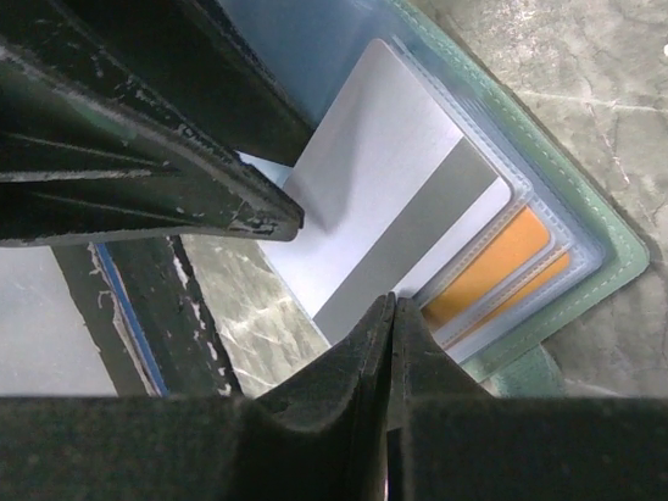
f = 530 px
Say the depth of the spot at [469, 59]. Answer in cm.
13.1
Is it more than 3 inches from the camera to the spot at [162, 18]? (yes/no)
Yes.
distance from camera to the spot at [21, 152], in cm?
13.0
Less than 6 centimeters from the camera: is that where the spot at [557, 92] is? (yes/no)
No.
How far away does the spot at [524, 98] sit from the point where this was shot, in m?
0.125
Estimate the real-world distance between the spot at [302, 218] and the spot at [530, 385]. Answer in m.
0.083
